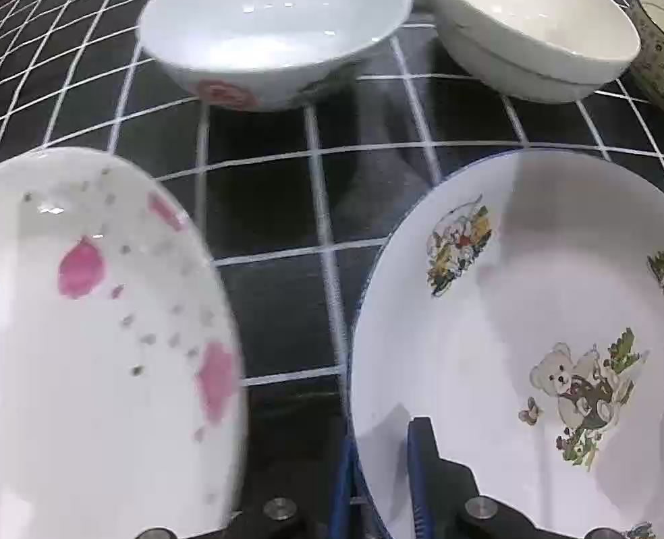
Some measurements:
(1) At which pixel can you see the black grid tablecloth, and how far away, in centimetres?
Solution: x=304, y=204, 17.1 centimetres
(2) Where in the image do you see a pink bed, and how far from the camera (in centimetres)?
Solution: This photo doesn't show any pink bed.
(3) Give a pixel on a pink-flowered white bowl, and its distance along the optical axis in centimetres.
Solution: x=271, y=29, 18.5 centimetres
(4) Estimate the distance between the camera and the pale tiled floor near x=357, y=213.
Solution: I can't find the pale tiled floor in this picture.
